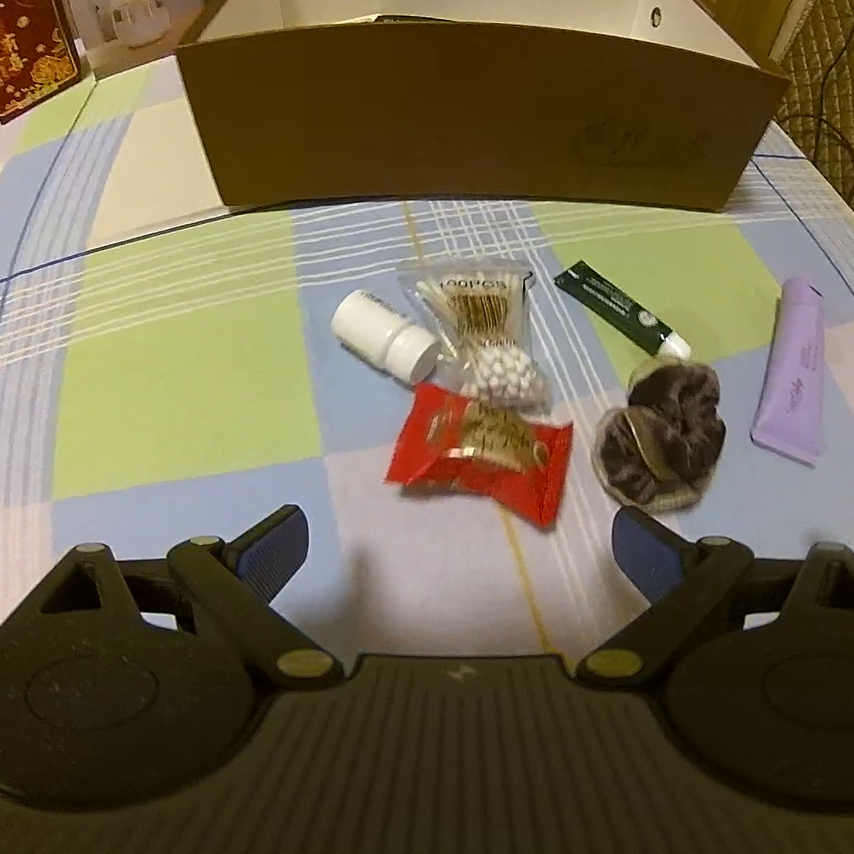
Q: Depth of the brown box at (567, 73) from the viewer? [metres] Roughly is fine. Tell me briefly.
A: The brown box at (567, 73) sits 0.23 m from the camera.
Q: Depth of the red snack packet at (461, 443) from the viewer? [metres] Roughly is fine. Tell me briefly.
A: The red snack packet at (461, 443) sits 0.20 m from the camera.
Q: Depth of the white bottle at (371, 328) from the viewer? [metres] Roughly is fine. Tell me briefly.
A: The white bottle at (371, 328) sits 0.23 m from the camera.
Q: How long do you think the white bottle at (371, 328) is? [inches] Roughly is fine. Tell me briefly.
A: Measured along its longest side, the white bottle at (371, 328) is about 2 in.
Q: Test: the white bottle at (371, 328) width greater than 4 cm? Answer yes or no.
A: No.
